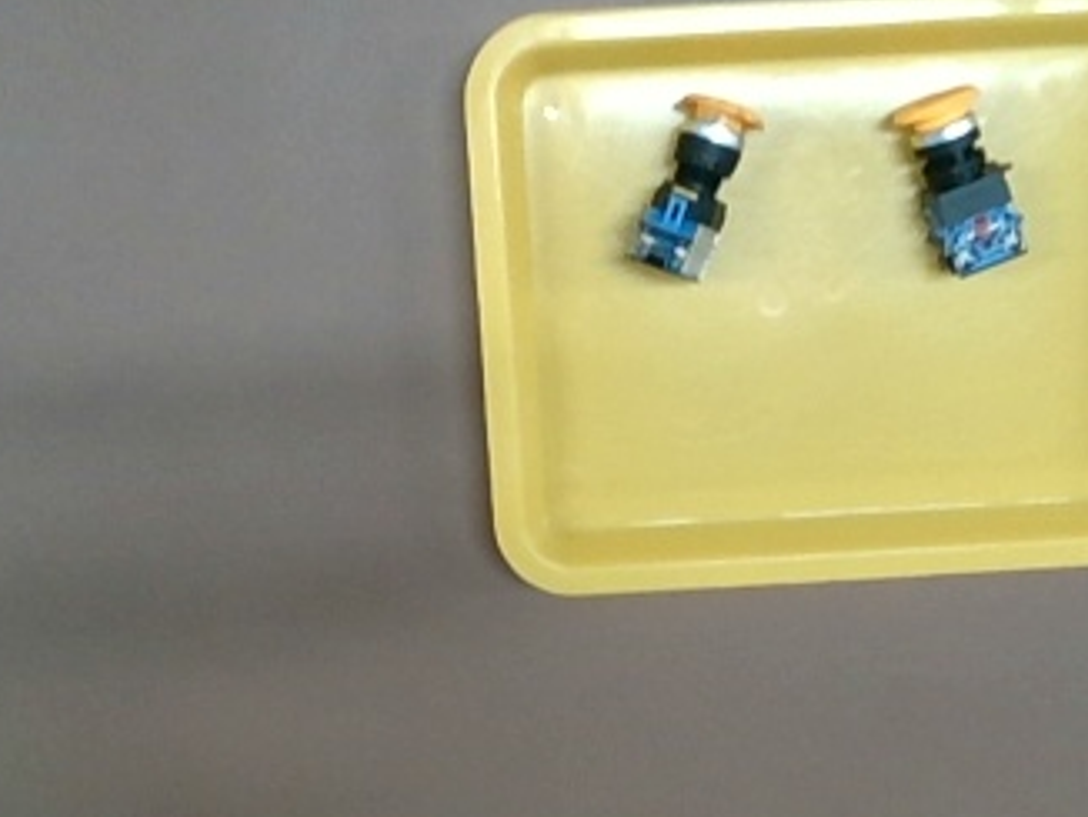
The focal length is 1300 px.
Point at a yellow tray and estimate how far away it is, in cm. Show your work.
Location: (839, 408)
Edge pixels: (839, 1), (871, 573)
Span in the image = √((871 - 839)² + (573 - 1)²) = 573 px
Physical span ≈ 26.0 cm
Distance = focal length · physical span / span in the image = 1300 · 26.0 / 573 = 59.0 cm
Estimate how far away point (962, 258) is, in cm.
57.5
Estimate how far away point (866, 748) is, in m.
0.653
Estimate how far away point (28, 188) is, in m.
0.595
